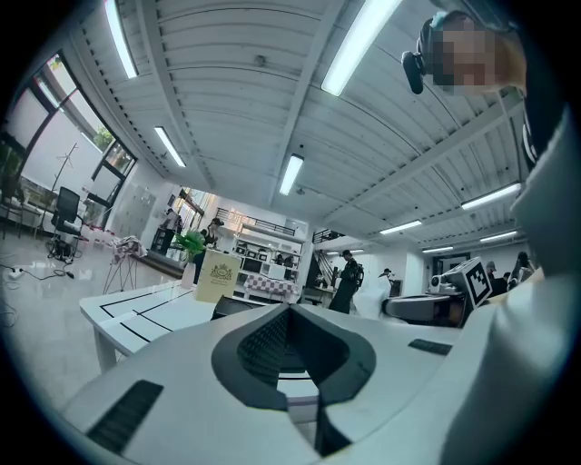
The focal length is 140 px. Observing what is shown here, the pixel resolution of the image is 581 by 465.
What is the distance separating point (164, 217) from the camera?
385.8cm

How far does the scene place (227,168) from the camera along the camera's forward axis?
302.3cm

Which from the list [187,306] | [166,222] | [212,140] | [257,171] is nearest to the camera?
[187,306]

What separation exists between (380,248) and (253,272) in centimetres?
511.2

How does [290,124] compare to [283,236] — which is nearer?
[290,124]

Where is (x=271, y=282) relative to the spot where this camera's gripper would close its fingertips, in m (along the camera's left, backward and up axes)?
(0.310, -2.028, -0.781)

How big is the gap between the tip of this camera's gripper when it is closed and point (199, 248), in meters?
0.626

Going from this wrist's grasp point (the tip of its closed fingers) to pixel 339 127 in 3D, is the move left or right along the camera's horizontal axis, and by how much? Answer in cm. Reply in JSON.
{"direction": "right", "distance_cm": 66.5}

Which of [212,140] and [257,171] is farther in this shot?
[257,171]

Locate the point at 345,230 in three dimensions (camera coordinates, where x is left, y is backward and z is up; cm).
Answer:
(-192.6, -460.4, 5.2)

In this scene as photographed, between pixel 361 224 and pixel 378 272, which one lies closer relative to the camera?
pixel 361 224

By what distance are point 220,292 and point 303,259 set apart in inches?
144.22

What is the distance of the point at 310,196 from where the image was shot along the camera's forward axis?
353.9 cm

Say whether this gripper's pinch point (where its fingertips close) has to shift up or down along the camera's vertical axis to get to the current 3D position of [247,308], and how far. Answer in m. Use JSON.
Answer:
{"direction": "down", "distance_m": 0.204}

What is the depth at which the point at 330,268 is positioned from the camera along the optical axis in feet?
19.028

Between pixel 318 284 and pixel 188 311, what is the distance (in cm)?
322.3

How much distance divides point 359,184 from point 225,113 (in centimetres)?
276.2

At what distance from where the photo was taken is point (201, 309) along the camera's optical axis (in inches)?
16.60

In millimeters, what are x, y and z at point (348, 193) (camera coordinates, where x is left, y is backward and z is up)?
(-1349, -3004, 886)

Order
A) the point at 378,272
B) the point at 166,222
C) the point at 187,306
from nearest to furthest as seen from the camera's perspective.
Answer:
the point at 187,306, the point at 166,222, the point at 378,272

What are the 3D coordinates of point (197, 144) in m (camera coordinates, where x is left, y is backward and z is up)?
(2.002, -2.322, 1.875)

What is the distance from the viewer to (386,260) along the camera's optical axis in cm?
472.6

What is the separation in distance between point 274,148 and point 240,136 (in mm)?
654

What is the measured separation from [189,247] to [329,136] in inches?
86.17

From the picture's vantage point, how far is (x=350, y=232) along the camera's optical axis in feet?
15.207

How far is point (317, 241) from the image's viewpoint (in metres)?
5.747

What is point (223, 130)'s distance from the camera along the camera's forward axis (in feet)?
6.363
